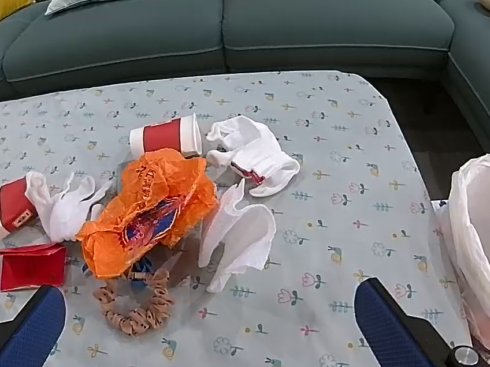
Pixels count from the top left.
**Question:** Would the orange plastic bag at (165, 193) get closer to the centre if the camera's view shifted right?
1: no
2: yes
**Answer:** 1

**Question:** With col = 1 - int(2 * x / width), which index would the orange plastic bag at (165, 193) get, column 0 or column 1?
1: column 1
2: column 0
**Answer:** 1

